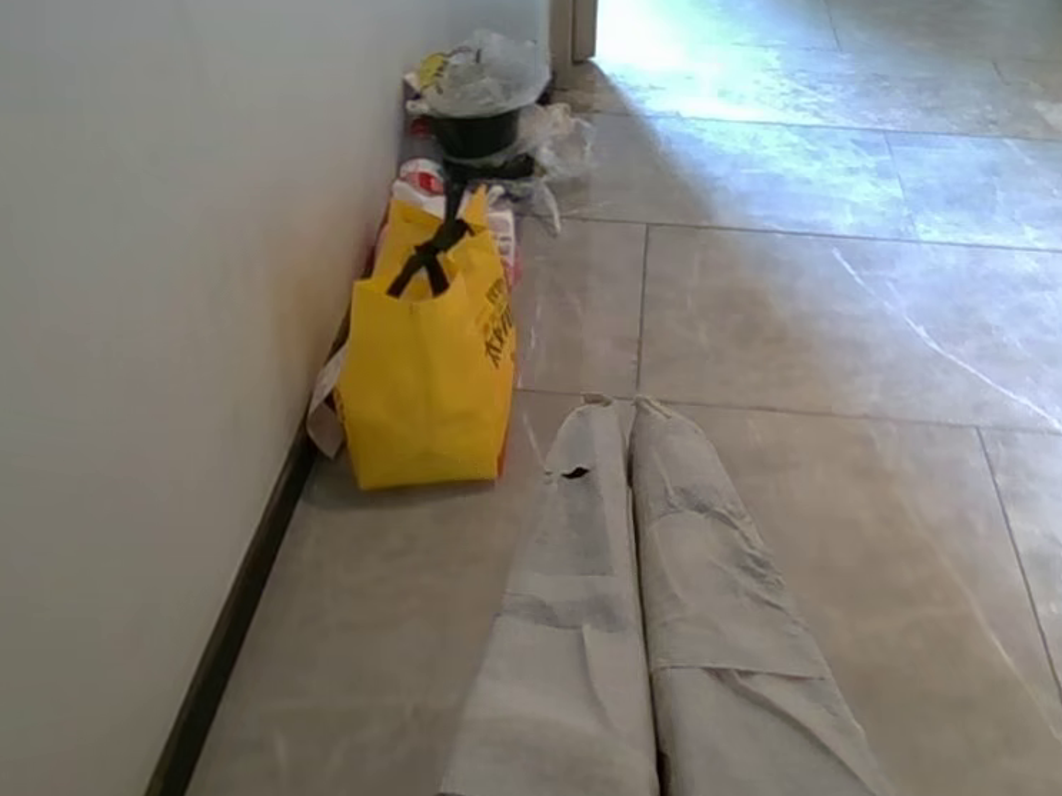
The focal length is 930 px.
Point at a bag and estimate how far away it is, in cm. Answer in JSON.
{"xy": [429, 357], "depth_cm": 87.8}
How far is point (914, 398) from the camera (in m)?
1.132
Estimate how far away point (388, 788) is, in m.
0.782
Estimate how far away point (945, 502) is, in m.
1.015
